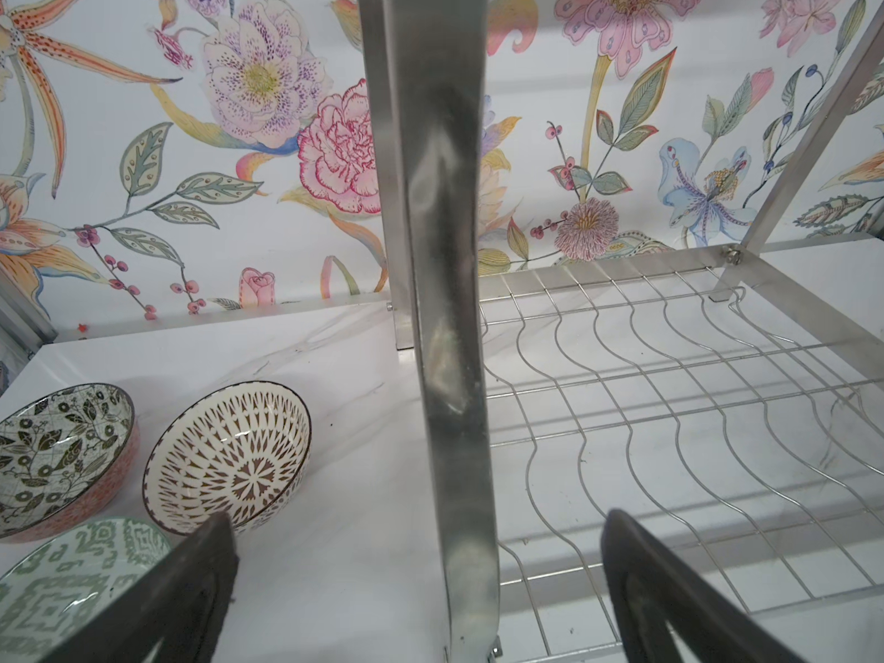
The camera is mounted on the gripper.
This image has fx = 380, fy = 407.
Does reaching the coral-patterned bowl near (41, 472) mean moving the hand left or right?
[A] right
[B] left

B

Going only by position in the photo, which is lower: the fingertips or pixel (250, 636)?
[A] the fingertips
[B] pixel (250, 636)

B

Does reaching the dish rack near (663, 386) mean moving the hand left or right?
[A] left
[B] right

B

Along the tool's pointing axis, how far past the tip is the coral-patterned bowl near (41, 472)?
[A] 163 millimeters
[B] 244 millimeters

A

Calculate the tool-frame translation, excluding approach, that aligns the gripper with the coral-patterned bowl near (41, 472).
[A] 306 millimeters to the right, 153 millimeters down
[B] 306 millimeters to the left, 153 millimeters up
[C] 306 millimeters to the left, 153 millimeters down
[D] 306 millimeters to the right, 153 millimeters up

C

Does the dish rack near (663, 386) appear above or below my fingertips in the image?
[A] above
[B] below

A

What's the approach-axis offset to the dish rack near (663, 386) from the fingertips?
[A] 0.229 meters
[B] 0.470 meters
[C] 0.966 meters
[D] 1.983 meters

A

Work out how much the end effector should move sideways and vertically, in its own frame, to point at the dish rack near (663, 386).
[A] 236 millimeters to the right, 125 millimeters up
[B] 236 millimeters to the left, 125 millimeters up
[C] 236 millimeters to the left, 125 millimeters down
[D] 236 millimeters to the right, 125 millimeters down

D

